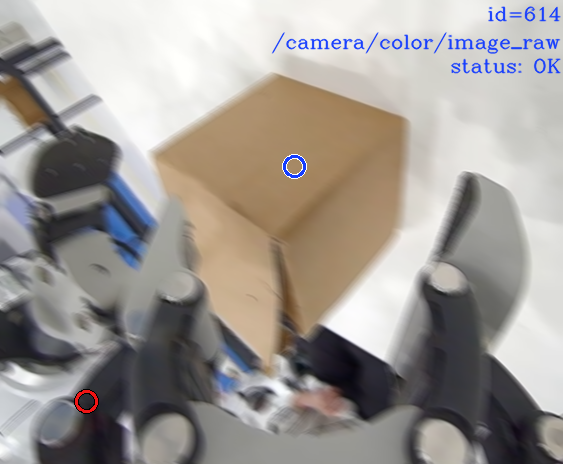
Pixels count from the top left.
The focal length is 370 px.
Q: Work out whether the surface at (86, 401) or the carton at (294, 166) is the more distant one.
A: the carton at (294, 166)
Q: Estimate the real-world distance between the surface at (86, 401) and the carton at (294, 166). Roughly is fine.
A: approx. 9 centimetres
